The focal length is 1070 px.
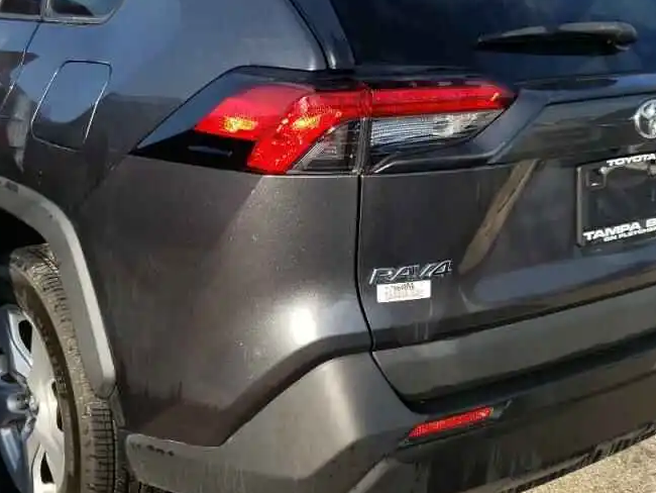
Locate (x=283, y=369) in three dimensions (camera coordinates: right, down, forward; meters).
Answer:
(-0.08, 0.23, 2.02)

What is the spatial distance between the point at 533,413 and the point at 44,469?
4.46 ft

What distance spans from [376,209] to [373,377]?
0.32m

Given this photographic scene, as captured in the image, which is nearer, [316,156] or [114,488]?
[316,156]

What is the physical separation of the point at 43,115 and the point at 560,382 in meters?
1.32

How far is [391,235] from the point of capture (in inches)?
78.9

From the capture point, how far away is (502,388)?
7.15ft

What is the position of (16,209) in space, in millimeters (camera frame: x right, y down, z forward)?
(-761, -90, 2600)

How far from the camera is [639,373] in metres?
2.40

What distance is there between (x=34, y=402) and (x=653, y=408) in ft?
5.10

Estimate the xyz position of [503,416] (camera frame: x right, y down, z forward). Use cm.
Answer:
(35, 34, 217)

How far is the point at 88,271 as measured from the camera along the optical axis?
7.73ft

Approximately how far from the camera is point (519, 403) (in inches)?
86.1

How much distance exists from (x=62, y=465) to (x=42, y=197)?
70cm

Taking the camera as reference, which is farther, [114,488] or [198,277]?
[114,488]

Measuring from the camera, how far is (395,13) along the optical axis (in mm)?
2112

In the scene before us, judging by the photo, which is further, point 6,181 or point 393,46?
point 6,181

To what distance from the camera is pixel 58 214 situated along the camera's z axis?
2435 millimetres

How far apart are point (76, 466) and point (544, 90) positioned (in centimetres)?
138

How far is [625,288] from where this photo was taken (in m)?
2.39

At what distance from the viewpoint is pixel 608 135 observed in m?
2.23
